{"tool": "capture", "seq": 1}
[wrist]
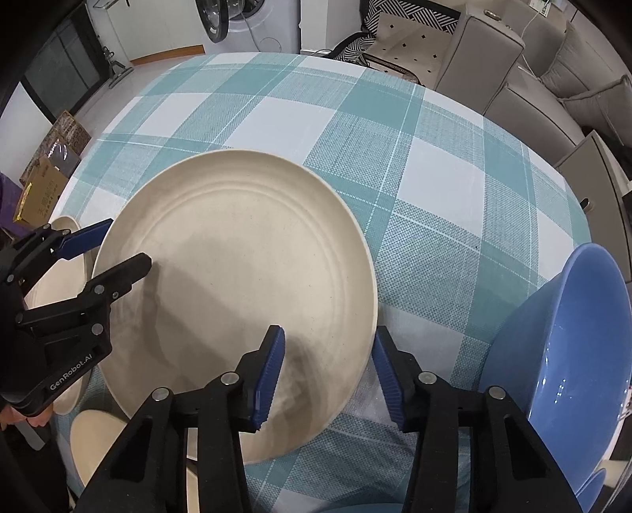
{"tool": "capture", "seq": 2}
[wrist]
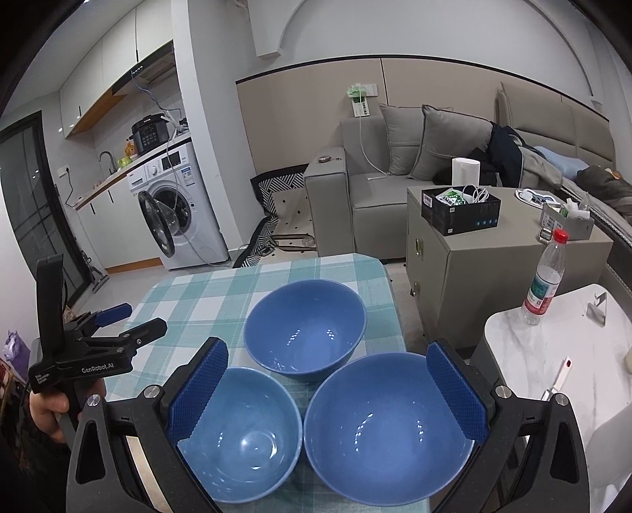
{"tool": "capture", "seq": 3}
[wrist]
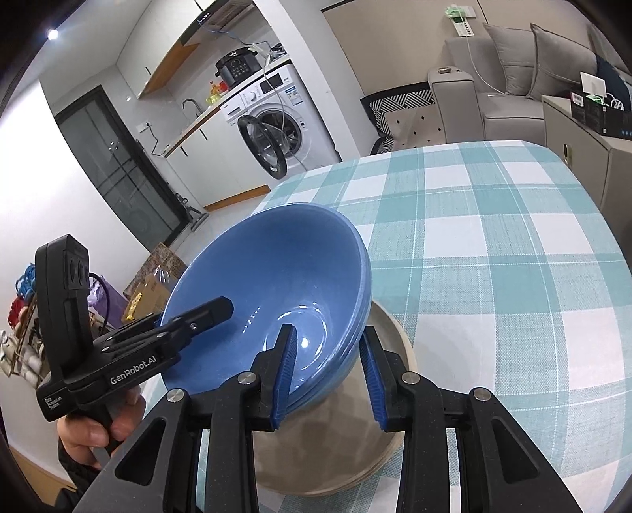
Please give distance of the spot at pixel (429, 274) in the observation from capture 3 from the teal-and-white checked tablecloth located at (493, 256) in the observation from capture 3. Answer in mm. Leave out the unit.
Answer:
77
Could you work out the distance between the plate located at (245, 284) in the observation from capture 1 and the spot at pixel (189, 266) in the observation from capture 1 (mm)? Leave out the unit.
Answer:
45
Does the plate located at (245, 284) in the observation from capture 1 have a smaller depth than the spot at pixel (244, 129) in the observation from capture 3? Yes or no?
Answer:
Yes
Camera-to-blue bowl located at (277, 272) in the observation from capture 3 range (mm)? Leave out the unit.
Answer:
215
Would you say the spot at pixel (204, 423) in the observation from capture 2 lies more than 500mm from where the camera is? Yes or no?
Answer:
No
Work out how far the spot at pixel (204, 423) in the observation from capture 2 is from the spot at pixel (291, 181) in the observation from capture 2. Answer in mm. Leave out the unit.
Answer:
1749
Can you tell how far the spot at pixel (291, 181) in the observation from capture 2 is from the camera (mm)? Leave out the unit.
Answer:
1742
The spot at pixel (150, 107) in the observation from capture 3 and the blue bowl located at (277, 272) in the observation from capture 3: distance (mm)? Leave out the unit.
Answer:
2901
